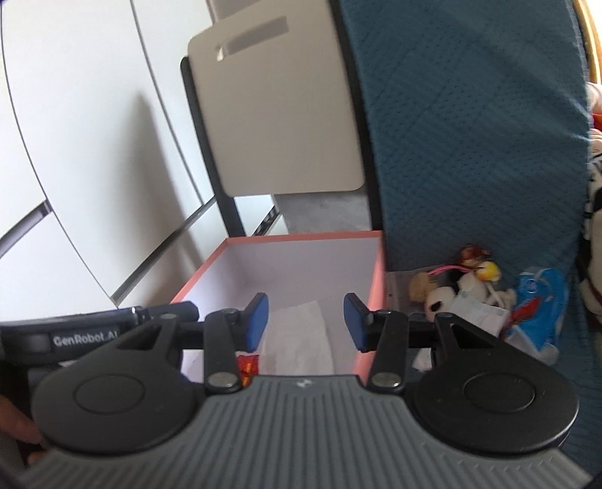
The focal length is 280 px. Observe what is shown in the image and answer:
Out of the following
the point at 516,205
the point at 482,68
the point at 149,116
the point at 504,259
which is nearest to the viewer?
the point at 482,68

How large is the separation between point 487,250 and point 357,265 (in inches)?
9.06

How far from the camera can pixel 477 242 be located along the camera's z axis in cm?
37.8

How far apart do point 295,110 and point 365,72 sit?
13.4cm

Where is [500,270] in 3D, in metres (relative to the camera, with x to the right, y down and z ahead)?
(0.324, 0.061, 0.373)

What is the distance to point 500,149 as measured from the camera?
0.989ft

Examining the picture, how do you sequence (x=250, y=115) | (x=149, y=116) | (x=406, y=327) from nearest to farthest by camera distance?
(x=406, y=327), (x=250, y=115), (x=149, y=116)

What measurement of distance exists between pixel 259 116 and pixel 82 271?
1.465 ft

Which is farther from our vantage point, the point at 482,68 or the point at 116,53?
the point at 116,53

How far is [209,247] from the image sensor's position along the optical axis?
0.763m

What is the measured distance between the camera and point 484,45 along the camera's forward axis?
0.242 meters

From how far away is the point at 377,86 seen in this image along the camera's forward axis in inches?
12.84

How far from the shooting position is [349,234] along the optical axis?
45.7 cm

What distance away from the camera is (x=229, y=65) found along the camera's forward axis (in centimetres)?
41.4

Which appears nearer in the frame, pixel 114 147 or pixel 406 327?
pixel 406 327

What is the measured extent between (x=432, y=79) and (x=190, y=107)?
45.0cm

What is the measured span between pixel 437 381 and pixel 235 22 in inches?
20.92

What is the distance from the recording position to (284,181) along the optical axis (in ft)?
1.617

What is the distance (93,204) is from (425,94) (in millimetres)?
605

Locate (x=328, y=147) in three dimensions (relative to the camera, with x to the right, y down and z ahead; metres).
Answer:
(0.036, -0.137, 0.421)

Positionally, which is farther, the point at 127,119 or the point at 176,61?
the point at 176,61

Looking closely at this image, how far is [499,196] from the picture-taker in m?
0.330

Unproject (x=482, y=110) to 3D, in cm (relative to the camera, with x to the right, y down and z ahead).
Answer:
(23.6, -16.5, 28.7)
